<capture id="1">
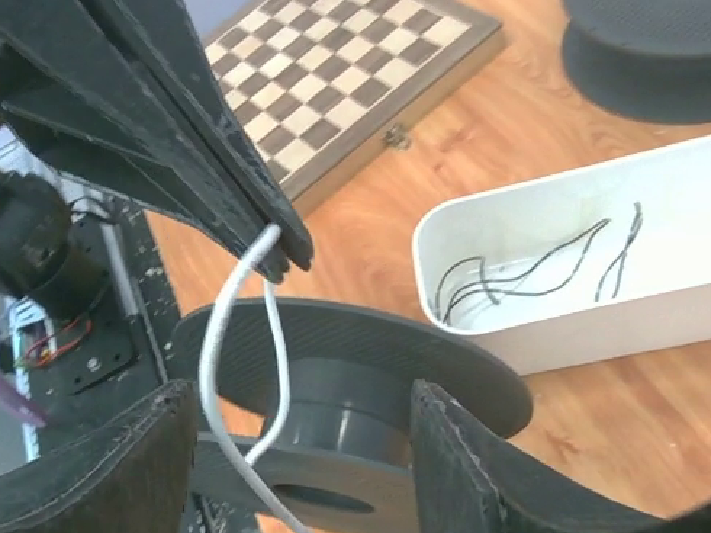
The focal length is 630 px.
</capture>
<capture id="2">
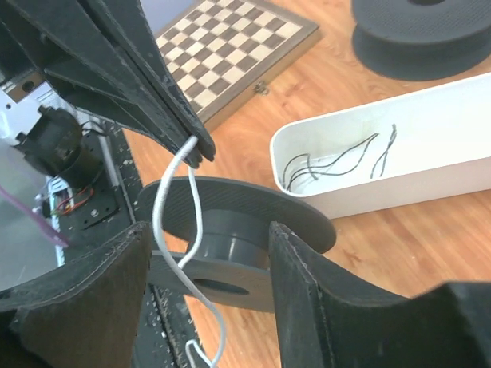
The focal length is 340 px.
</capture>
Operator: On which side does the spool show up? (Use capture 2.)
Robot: Right
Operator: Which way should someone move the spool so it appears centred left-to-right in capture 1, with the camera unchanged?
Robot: Left
